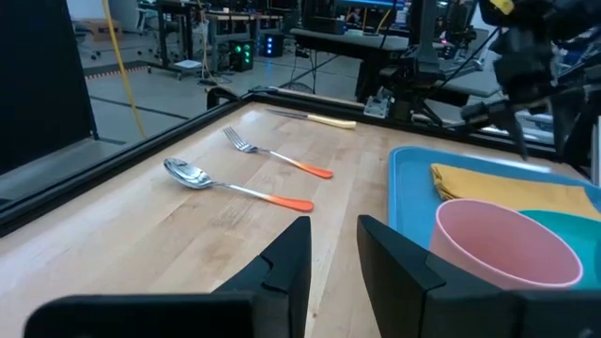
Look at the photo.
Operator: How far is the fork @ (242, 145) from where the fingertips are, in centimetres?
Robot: approx. 43.3 centimetres
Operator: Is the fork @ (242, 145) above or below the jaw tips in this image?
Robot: above
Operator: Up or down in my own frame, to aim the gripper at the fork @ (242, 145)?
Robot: down
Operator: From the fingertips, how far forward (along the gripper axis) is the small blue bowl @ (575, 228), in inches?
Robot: approx. 8.9 inches
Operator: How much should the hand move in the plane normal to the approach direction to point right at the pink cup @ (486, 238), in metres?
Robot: 0.125 metres to the right; 0.067 metres down
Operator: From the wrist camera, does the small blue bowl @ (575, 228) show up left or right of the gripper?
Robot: right
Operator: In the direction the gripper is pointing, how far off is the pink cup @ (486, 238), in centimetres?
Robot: approx. 9.7 centimetres
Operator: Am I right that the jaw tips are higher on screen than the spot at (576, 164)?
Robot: no
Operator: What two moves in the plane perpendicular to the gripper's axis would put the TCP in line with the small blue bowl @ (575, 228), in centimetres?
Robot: 32.1 centimetres to the right; 13.5 centimetres down
